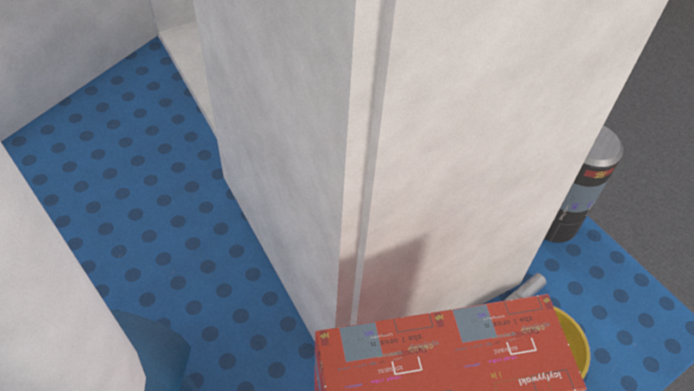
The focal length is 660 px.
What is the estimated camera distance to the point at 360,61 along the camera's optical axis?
11.54 inches

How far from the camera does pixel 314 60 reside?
0.332 m

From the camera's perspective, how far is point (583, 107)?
16.72 inches

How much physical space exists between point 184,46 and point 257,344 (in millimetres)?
403

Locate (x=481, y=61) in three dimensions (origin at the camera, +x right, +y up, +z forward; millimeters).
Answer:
(67, 67, 327)

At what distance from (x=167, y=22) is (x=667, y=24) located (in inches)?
77.74

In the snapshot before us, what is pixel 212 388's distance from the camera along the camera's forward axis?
57.6 cm

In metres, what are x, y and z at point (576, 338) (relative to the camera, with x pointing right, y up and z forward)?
(0.207, -0.129, 0.589)

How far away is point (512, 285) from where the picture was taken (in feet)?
2.100

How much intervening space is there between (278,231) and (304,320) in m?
0.096

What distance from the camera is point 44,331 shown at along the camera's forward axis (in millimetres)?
320

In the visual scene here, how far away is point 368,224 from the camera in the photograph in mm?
396

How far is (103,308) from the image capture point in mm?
385

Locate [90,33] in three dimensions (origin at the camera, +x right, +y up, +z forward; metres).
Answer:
(-0.291, 0.184, 0.747)

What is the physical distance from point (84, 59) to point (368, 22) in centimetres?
58.1

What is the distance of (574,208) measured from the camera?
0.625m

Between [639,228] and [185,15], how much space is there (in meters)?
1.362

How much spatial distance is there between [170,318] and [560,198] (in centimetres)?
36.5
